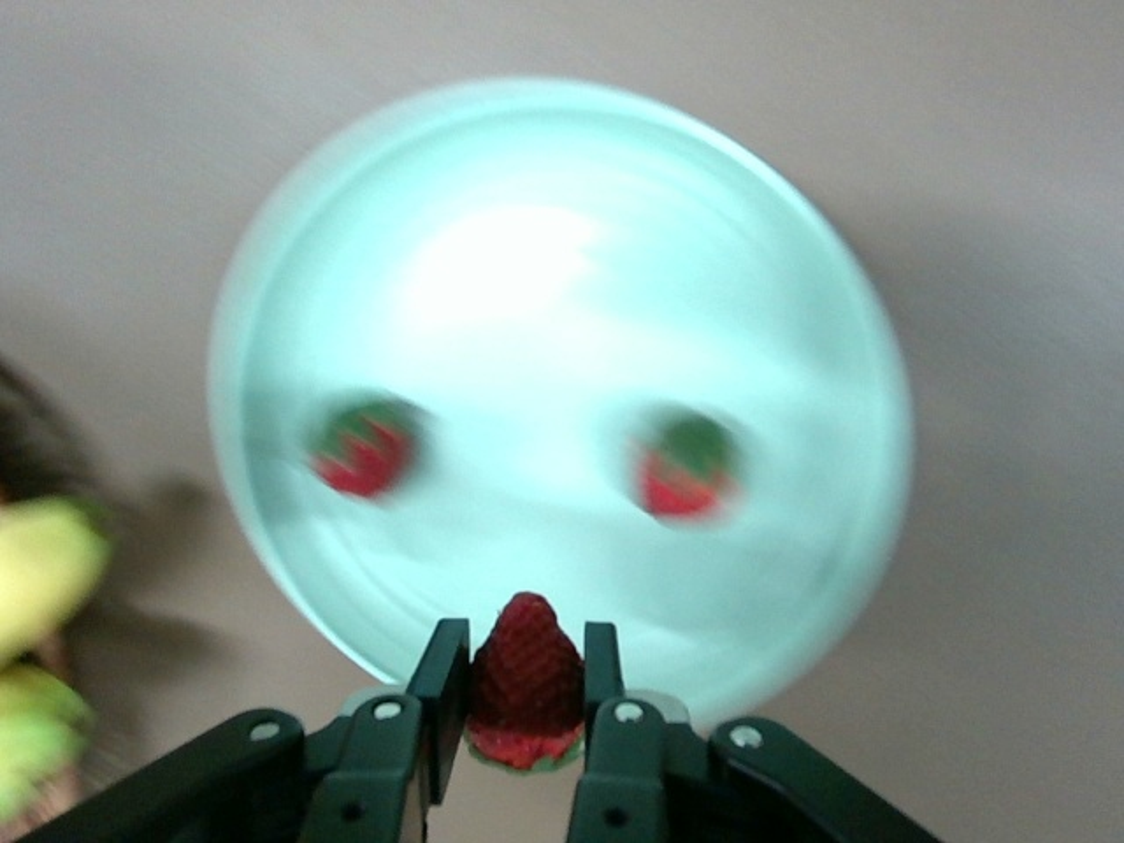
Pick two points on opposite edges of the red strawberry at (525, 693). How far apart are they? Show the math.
Physical size ≈ 3.7 cm
Edge pixels: (525, 592), (525, 770)
Apparent size = 770 − 592 = 178 px
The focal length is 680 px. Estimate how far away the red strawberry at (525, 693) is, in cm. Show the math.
Depth = focal length × physical size / apparent size = 680 × 3.7 / 178 = 14.1 cm
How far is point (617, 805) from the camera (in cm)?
8.7
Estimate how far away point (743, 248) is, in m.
0.186
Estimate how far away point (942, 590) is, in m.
0.221
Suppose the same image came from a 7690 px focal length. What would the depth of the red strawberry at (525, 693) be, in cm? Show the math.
Depth = focal length × physical size / apparent size = 7690 × 3.7 / 178 = 159.8 cm
